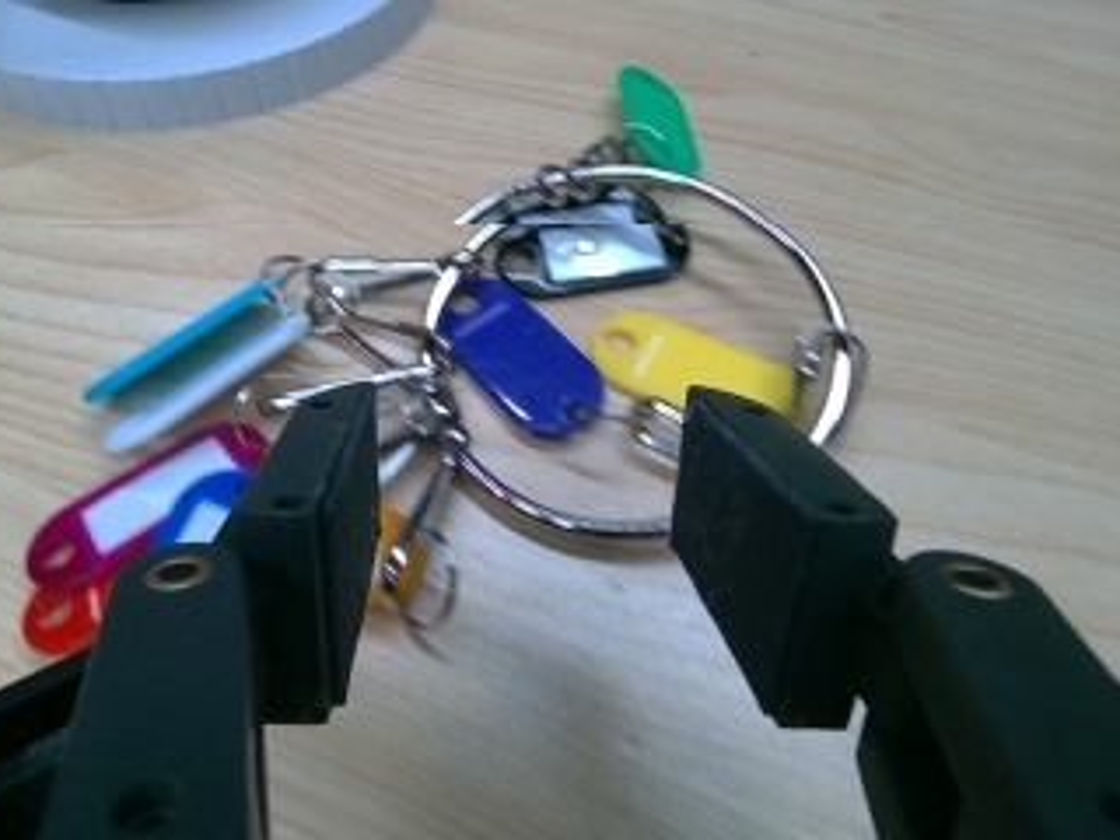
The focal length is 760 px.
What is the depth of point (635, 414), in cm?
15.9
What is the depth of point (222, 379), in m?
0.155
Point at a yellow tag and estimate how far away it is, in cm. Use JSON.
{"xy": [656, 358], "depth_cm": 16.7}
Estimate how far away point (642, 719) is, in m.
0.130
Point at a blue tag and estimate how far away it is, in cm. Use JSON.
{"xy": [526, 365], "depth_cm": 16.4}
